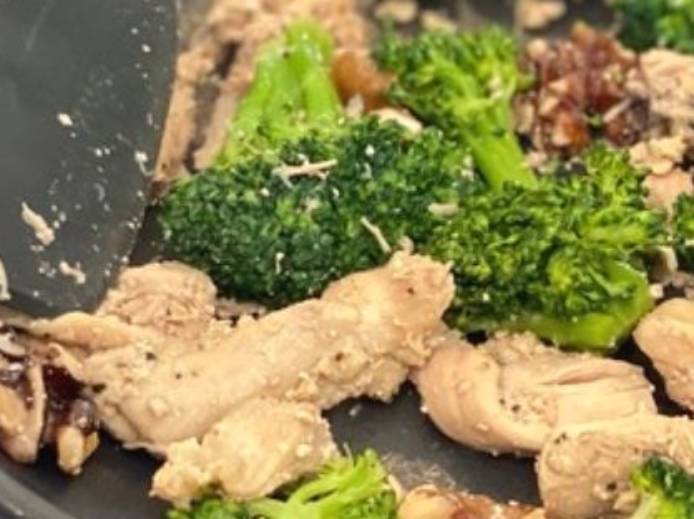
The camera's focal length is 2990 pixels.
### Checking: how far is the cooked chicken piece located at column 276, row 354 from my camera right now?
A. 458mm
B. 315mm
A

